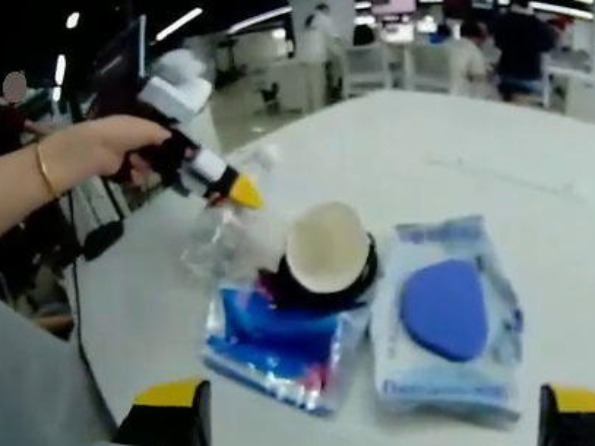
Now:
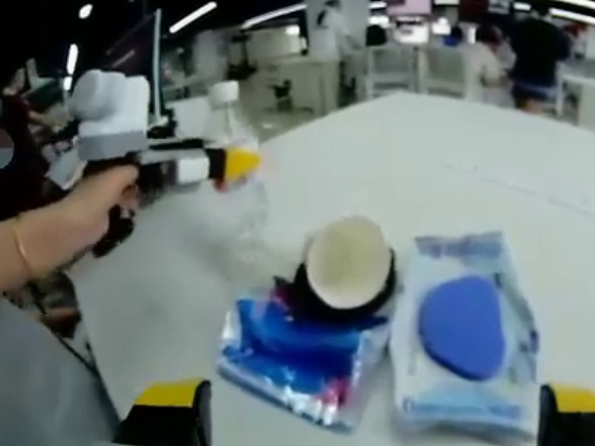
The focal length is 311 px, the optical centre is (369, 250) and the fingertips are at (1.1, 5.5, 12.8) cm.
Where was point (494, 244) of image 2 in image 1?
[475, 228]
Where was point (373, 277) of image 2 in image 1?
[352, 261]
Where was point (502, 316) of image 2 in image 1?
[484, 298]
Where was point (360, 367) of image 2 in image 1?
[339, 350]
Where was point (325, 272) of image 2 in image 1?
[304, 257]
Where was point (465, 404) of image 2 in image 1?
[448, 385]
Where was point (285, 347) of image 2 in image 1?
[268, 333]
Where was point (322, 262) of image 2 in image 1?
[301, 248]
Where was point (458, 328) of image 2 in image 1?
[440, 310]
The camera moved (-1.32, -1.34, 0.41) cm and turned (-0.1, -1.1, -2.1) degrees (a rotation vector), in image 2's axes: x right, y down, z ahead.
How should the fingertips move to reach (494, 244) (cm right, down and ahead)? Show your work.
In image 1: (475, 228)
Lens distortion: small
Corrected for the turn = (475, 228) rotated by (0.1, 1.1, 2.1) degrees = (482, 231)
Parallax in y = 231 - 244 = -13 px
Pixels from centre = 231 - 250 = -19 px
Depth = (focal length × move down - pixels from centre × move ahead) / parallax = (311 × (-1.34) - (-19) × 0.41) / (-13) = (-416.74 - (-7.79)) / (-13) = -408.95 / (-13) = 31.5 cm
Right of the camera ≈ 13.4 cm
Down from the camera ≈ -0.6 cm
From the fingertips = (right, down, depth) - fingertips = (13.4, -0.6, 31.5) - (1.1, 5.5, 12.8) = (12.3, -6.1, 18.7) cm
Would the fingertips close on that exact spot? no
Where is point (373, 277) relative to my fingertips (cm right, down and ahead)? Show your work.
In image 1: (352, 261)
Lens distortion: small
Corrected for the turn = (352, 261) rotated by (0.1, 1.1, 2.1) degrees = (358, 260)
Parallax in y = 260 - 277 = -17 px
Pixels from centre = 260 - 250 = 10 px
Depth = (focal length × move down - pixels from centre × move ahead) / parallax = (311 × (-1.34) - 10 × 0.41) / (-17) = (-416.74 - 4.1) / (-17) = -420.84 / (-17) = 24.8 cm
Right of the camera = (x - centre x) × depth / focal length = (373 - 369) × 24.8 / 311 = 0.3 cm
Down from the camera = (y - centre y) × depth / focal length = (277 - 250) × 24.8 / 311 = 2.2 cm
From the fingertips = (right, down, depth) - fingertips = (0.3, 2.2, 24.8) - (1.1, 5.5, 12.8) = (-0.8, -3.3, 12.0) cm
Would the fingertips close on that exact spot? no
